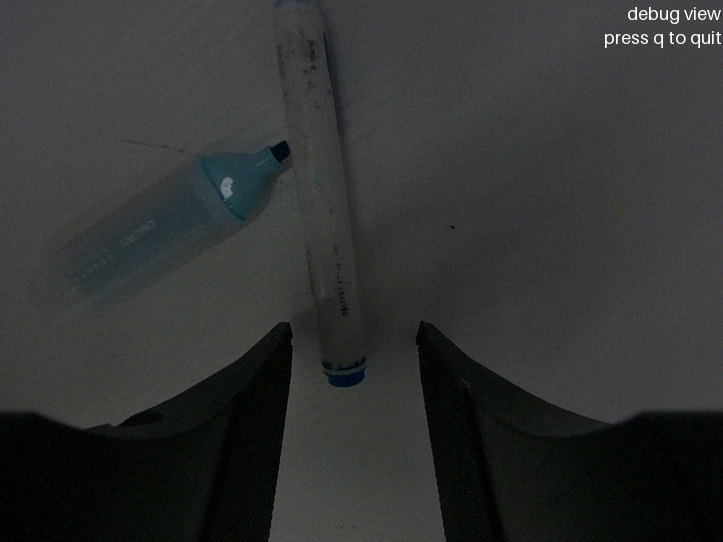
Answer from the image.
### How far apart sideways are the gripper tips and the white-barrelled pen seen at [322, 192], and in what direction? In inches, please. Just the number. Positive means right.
-0.3

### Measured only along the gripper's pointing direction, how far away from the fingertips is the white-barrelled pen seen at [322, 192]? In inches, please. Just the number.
0.9

